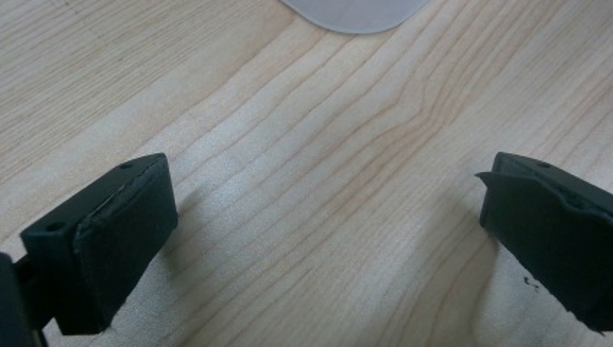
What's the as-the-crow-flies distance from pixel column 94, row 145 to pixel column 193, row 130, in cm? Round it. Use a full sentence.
The distance separating pixel column 94, row 145 and pixel column 193, row 130 is roughly 3 cm.

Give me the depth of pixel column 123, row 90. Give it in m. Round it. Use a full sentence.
Pixel column 123, row 90 is at a depth of 0.11 m.

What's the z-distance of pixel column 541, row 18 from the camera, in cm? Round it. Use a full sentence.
Looking through the camera, pixel column 541, row 18 is about 13 cm away.

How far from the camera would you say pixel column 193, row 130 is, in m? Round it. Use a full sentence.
The estimated depth of pixel column 193, row 130 from the camera is 0.11 m.

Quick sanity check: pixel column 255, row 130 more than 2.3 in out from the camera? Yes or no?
yes

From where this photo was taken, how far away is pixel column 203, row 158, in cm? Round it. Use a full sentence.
Relative to the camera, pixel column 203, row 158 sits at a depth of 10 cm.

